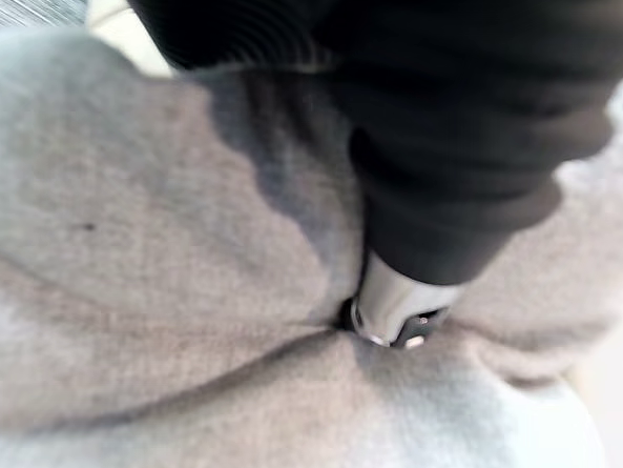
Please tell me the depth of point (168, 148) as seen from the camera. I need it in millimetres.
93 mm
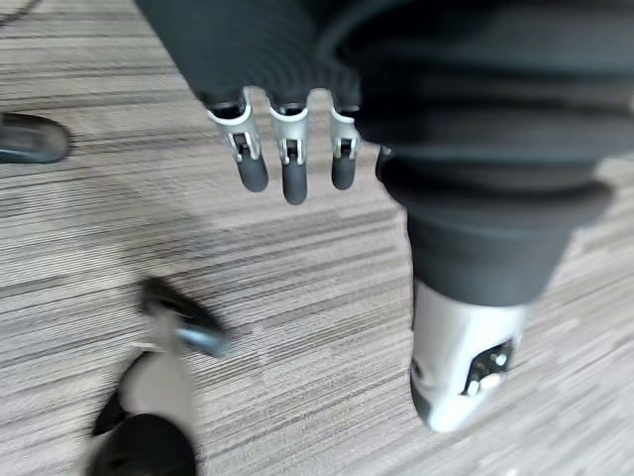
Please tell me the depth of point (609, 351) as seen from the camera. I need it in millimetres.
1268 mm
